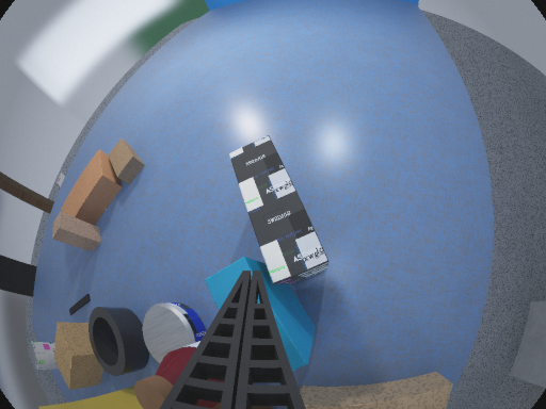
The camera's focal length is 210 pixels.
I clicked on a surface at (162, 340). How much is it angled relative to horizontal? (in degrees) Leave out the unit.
0
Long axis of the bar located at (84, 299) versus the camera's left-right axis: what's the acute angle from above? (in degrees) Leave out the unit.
29
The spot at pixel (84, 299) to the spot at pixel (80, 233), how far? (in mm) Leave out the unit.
145
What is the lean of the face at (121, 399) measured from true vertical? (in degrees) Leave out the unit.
0
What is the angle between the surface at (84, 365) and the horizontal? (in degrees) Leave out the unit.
90
